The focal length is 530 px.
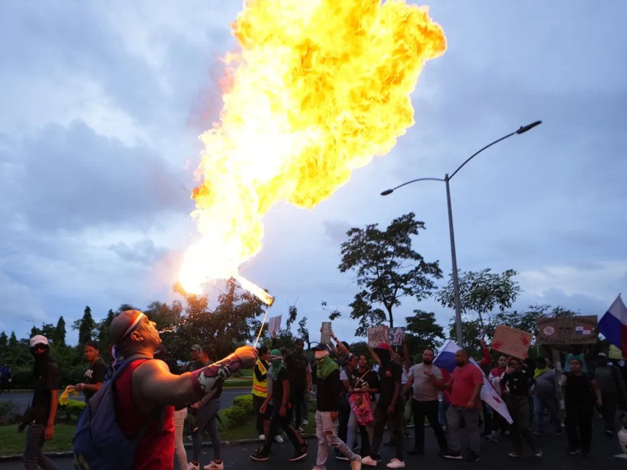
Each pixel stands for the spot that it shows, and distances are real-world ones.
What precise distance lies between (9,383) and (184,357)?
12805mm

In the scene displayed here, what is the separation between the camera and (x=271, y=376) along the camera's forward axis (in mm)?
10399

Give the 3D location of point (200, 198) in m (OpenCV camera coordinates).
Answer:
(-1.50, -0.49, 7.00)

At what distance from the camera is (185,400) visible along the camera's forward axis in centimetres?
280

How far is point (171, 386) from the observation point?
9.43 ft

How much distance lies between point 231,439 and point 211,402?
3632 millimetres

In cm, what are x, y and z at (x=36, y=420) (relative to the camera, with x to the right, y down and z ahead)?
(-317, 212, 604)

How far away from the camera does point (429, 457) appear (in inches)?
402

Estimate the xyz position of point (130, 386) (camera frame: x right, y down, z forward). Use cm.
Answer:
(-106, 87, 305)

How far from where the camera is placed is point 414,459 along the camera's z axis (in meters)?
9.92

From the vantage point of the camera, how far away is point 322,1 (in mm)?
8406

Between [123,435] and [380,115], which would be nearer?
[123,435]

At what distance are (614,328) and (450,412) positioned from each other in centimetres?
527

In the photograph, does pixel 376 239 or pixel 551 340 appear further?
pixel 376 239

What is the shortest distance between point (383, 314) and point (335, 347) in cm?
2673

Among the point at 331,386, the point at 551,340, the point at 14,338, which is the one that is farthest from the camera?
the point at 14,338

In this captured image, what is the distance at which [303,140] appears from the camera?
8.30 m

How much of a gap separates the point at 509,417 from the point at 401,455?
2203mm

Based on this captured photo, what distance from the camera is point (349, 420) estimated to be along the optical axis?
32.9 ft

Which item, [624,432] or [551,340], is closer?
[624,432]

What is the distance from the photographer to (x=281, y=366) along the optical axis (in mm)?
10149

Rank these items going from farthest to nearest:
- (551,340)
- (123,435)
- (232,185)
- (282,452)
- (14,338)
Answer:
1. (14,338)
2. (551,340)
3. (282,452)
4. (232,185)
5. (123,435)

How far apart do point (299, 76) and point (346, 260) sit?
3013 centimetres
